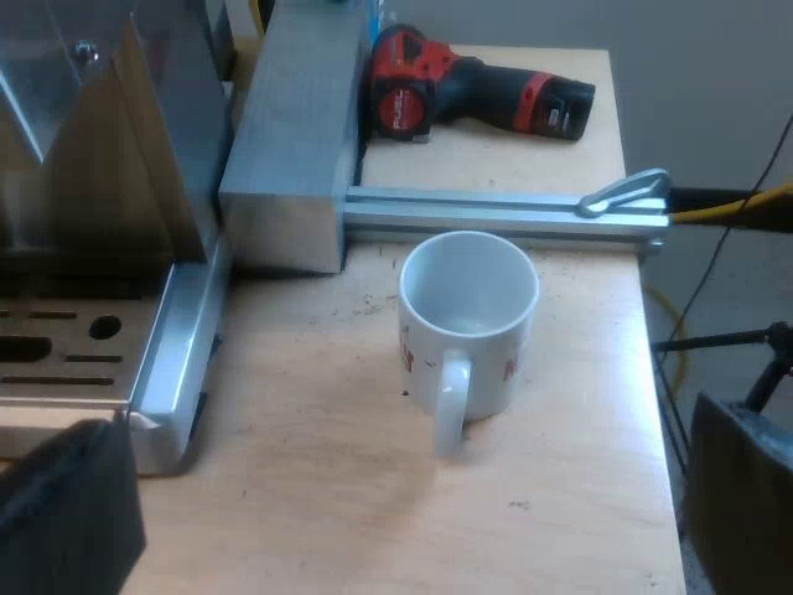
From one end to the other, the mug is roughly 120 mm.
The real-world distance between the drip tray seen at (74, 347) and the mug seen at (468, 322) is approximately 248 mm.
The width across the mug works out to 74 mm.
